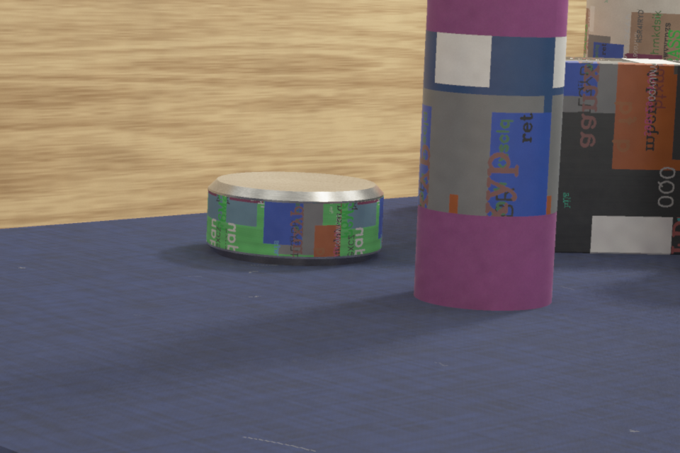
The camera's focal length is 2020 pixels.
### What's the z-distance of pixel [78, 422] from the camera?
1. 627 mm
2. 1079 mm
1

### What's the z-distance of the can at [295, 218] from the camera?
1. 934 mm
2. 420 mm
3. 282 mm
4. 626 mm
1

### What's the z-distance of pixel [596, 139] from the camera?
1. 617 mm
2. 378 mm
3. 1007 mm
3

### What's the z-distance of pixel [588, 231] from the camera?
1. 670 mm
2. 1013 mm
2

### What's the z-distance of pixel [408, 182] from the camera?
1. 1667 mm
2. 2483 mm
1

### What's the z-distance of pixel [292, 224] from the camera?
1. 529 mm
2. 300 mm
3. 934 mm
3

